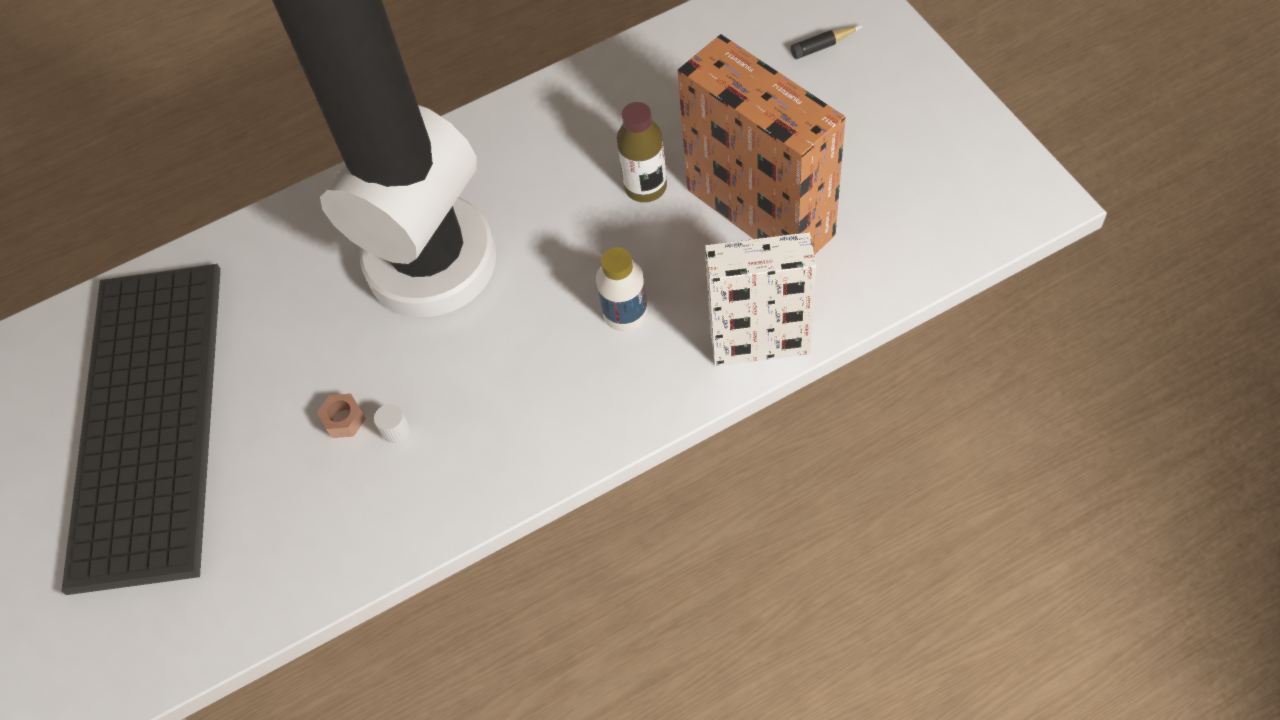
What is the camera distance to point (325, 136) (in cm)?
239.3

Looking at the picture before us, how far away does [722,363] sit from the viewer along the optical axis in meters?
1.286

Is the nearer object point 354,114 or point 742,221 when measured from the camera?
point 354,114

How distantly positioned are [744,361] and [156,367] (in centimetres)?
60.7

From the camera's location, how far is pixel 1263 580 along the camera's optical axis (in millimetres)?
1832

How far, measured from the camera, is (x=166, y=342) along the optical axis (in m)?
1.342

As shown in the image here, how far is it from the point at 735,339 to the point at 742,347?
1.8cm

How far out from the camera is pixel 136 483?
1.263 meters

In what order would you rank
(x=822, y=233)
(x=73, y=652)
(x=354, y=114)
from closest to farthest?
1. (x=354, y=114)
2. (x=73, y=652)
3. (x=822, y=233)

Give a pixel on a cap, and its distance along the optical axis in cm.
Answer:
(391, 423), 125.4 cm

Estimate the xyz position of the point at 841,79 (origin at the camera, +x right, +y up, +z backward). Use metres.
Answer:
(0.230, 0.321, -1.462)

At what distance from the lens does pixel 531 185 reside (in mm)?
1424

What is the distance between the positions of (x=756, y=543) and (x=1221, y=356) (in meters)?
0.797

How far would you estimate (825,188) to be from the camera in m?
1.259

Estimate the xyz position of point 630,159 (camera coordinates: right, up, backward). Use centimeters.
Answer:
(-1.0, 21.0, -133.8)

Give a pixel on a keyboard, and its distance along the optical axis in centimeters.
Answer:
(145, 432), 128.8 centimeters

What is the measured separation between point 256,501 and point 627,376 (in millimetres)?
386

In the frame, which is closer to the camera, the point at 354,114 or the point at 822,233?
the point at 354,114

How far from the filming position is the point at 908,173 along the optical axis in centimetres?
138.9
